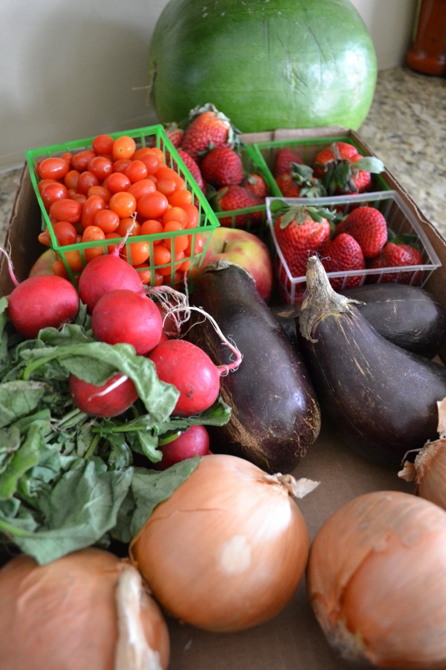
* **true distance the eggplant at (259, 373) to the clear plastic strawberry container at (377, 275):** 15 cm
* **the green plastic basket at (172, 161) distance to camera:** 56 cm
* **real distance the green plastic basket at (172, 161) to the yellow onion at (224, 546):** 32 cm
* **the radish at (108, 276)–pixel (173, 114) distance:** 29 cm
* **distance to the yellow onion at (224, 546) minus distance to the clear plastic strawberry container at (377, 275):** -18 cm
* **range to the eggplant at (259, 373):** 43 cm
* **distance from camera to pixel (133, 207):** 47 cm
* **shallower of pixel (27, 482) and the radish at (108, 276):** Pixel (27, 482)
